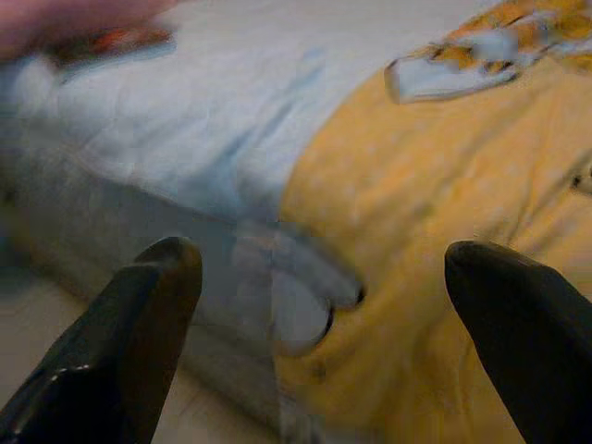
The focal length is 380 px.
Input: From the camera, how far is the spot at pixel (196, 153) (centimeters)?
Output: 37.7 cm
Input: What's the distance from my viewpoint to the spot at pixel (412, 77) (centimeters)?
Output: 40.5 cm
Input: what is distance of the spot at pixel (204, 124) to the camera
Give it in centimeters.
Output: 39.9 cm
